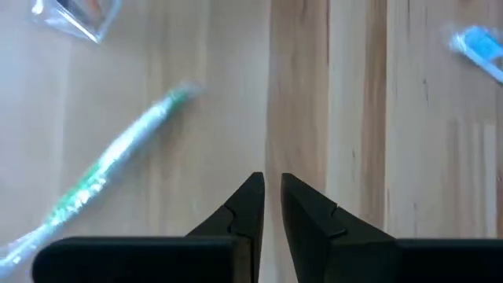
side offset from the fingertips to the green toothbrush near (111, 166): left by 102 mm
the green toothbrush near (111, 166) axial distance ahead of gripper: 52 mm
